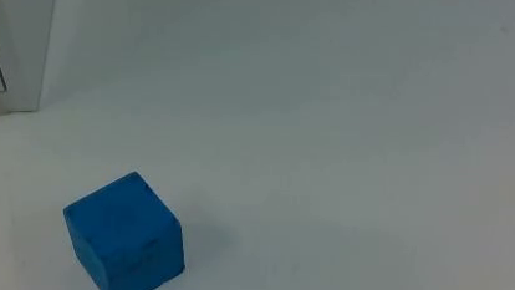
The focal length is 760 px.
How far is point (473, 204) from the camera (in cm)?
48.2
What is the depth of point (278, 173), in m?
0.505
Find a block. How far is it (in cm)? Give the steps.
Pixel: (125, 238)
Endpoints: (98, 189), (156, 286)
Apparent size = √((156 - 98)² + (286 - 189)²) = 113 px
Actual size ≈ 6.7 cm
Depth = focal length · actual size / apparent size = 760 · 6.7 / 113 = 45.1 cm
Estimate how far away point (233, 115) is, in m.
0.542
